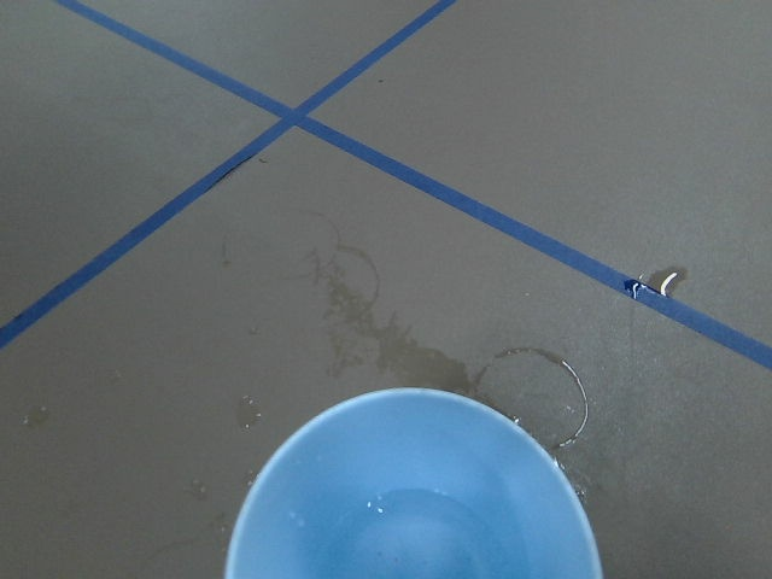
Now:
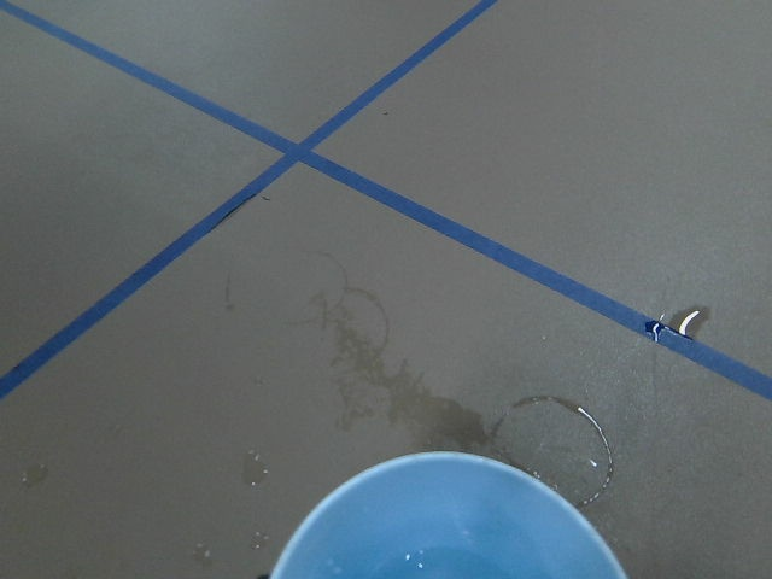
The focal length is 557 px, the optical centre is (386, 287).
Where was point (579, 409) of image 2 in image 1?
[559, 360]
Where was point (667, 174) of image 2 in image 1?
[652, 143]
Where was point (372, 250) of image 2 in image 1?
[364, 211]
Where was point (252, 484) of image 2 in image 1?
[246, 425]
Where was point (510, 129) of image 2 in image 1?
[502, 98]
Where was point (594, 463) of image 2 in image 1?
[570, 409]
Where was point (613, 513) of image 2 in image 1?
[587, 454]
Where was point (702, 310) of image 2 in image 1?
[680, 271]
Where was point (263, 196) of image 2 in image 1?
[259, 158]
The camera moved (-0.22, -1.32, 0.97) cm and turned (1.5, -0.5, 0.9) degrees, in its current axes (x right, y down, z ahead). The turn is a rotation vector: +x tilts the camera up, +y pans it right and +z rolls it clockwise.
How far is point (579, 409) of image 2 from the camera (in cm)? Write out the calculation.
Same point in image 1: (559, 360)
Lens distortion: small
Without the rotation = (559, 360) rotated by (-1.5, 0.5, -0.9) degrees = (566, 372)
Parallax in y = 372 - 409 = -37 px
Pixels from centre = 372 - 287 = 85 px
Depth = (focal length · move down - pixels from centre · move ahead) / parallax = (557 · (-1.32) - 85 · 0.97) / (-37) = (-735.24 - 82.45) / (-37) = -817.69 / (-37) = 22.1 cm
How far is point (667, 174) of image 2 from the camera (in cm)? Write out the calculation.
Same point in image 1: (652, 143)
Lens distortion: small
Without the rotation = (652, 143) rotated by (-1.5, 0.5, -0.9) degrees = (654, 154)
Parallax in y = 154 - 174 = -20 px
Pixels from centre = 154 - 287 = -133 px
Depth = (focal length · move down - pixels from centre · move ahead) / parallax = (557 · (-1.32) - (-133) · 0.97) / (-20) = (-735.24 - (-129.01)) / (-20) = -606.23 / (-20) = 30.3 cm
